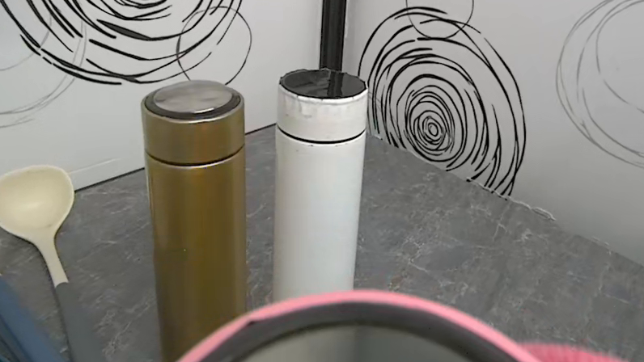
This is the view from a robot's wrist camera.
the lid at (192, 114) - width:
6.0 centimeters.
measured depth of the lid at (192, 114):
32.6 centimeters.
